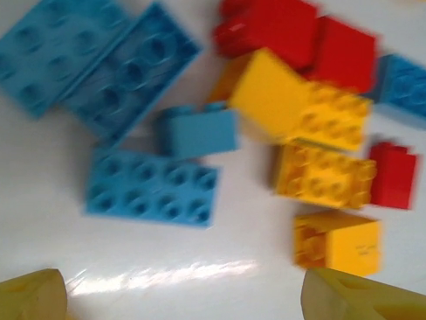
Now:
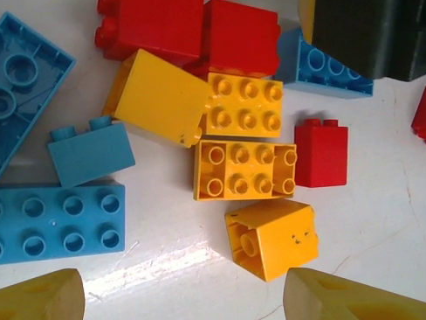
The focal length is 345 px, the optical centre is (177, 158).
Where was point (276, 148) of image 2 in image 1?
[354, 162]
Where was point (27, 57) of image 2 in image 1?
[160, 41]
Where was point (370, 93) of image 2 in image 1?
out of view
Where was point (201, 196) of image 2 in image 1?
[280, 192]
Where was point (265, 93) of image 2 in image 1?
[353, 109]
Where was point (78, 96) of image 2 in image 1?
[187, 84]
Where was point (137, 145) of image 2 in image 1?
hidden
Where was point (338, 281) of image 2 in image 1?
on the gripper
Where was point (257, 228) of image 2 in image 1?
[328, 232]
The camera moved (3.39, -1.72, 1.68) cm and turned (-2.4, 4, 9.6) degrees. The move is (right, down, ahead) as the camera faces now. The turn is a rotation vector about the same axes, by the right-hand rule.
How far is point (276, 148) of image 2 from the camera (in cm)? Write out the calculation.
In image 1: (354, 162)
Lens distortion: small
With the camera's turn undone = (354, 162) rotated by (2.4, -4, -9.6) degrees = (322, 121)
Parallax in x = 322 - 276 = 46 px
Pixels from centre = 322 - 177 = 145 px
Depth = (focal length × move right - pixels from centre × move ahead) / parallax = (345 × 3.39 - 145 × 1.68) / 46 = (1169.55 - 243.6) / 46 = 925.95 / 46 = 20.1 cm
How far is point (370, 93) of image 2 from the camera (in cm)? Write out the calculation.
In image 1: out of view, so can't triangulate
Estimated depth ≈ 21.5 cm
